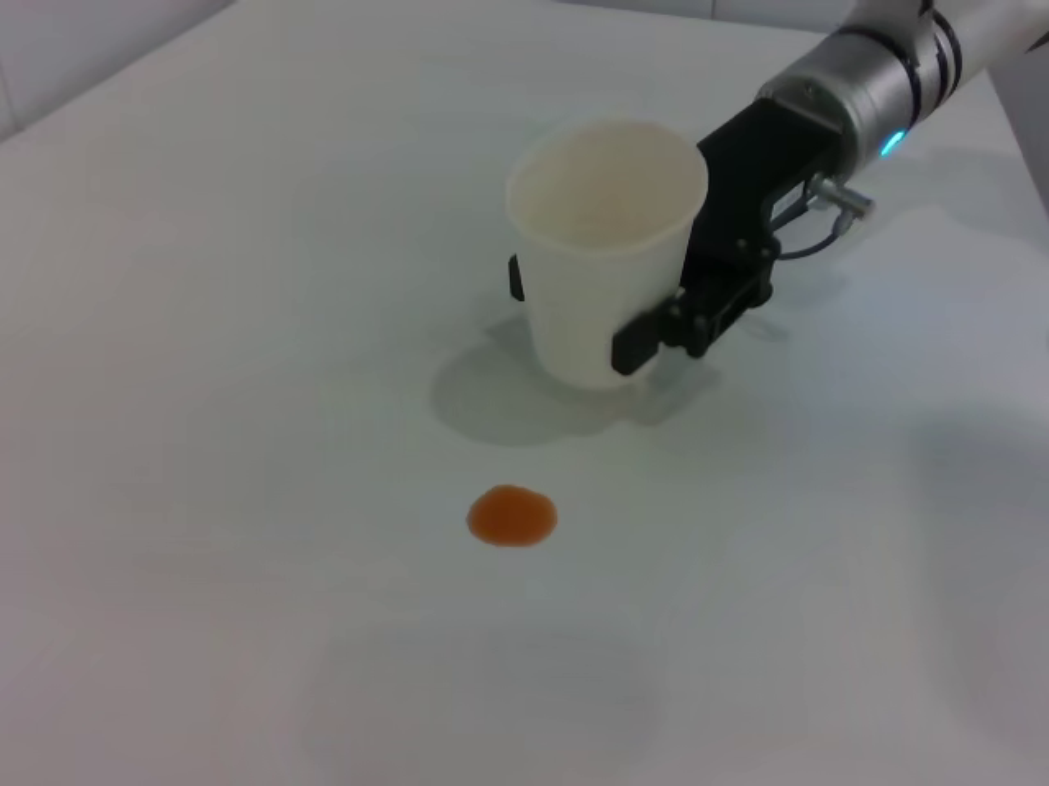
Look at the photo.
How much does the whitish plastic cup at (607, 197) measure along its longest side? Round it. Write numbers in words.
ten centimetres
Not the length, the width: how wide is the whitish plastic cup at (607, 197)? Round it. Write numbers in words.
six centimetres
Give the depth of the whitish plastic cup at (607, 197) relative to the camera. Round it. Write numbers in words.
thirty-seven centimetres
